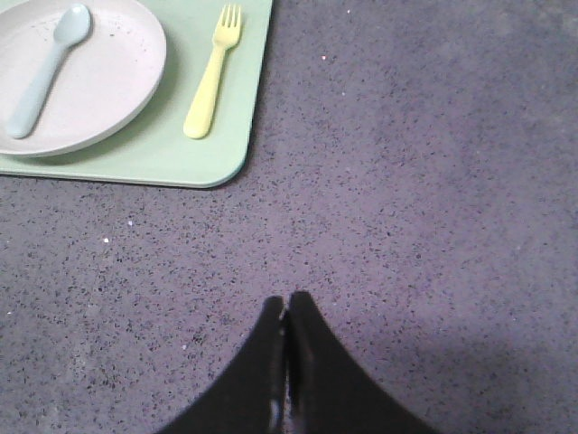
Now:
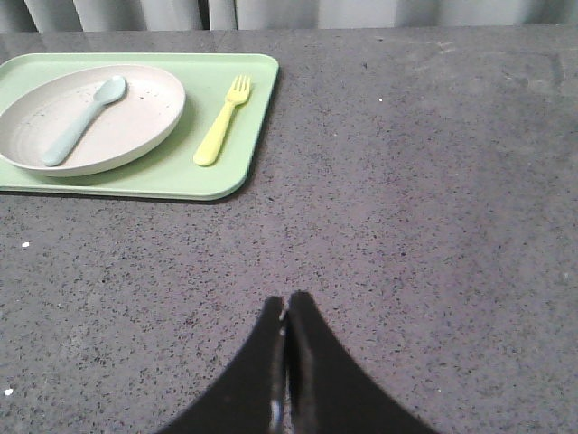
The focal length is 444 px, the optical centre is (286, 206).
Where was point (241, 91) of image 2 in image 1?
[231, 27]
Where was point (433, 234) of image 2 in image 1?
[451, 231]
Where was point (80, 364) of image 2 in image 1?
[89, 388]
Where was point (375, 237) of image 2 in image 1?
[388, 234]
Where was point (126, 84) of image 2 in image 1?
[91, 16]
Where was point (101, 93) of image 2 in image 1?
[62, 30]
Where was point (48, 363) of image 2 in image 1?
[55, 386]
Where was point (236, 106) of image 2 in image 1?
[226, 50]
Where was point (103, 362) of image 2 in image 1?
[112, 385]
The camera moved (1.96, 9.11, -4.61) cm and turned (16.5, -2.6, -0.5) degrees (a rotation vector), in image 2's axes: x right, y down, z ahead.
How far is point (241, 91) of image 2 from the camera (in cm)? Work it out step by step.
Match in image 1: (231, 27)
Lens distortion: small
Corrected for the turn = (231, 27) rotated by (-16.5, 2.6, 0.5) degrees = (255, 164)
Shift in y = 164 - 91 = 73 px
Pixels from centre = 164 - 206 = -42 px
Depth = (focal length * move down - pixels from centre * move ahead) / shift = (444 * 9.11 - (-42) * (-4.61)) / 73 = (4044.84 - 193.62) / 73 = 3851.22 / 73 = 52.8 cm
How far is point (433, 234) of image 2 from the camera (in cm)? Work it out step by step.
Match in image 1: (451, 231)
Lens distortion: small
Corrected for the turn = (451, 231) rotated by (-16.5, 2.6, 0.5) degrees = (485, 369)
Shift in y = 369 - 234 = 135 px
Pixels from centre = 369 - 206 = 163 px
Depth = (focal length * move down - pixels from centre * move ahead) / shift = (444 * 9.11 - 163 * (-4.61)) / 135 = (4044.84 - (-751.43)) / 135 = 4796.27 / 135 = 35.5 cm
